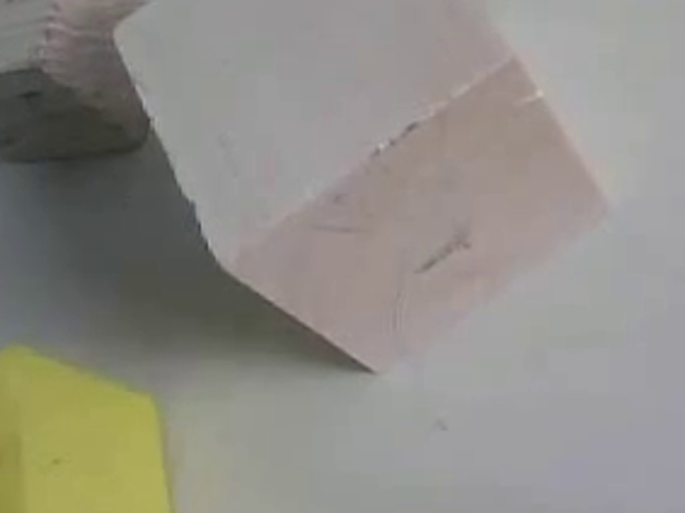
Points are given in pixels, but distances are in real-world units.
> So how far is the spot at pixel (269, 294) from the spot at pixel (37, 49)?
0.116 m.
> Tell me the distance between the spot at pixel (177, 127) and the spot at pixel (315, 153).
0.036 m.
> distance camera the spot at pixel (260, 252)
0.256 m.
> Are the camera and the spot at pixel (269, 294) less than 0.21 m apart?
No.
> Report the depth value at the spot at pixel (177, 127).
0.268 m.
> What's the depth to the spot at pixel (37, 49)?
0.342 m.
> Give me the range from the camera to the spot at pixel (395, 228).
0.270 m.
